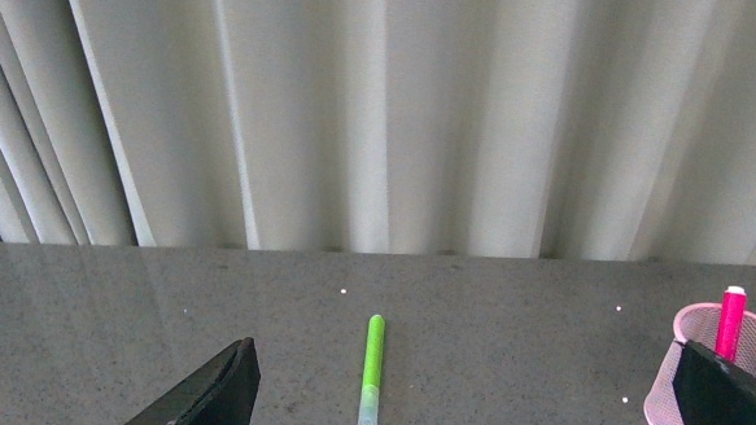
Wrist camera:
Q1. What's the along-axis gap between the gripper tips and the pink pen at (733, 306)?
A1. 8.3in

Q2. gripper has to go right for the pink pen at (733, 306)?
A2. yes

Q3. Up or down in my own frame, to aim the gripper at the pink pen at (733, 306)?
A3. down

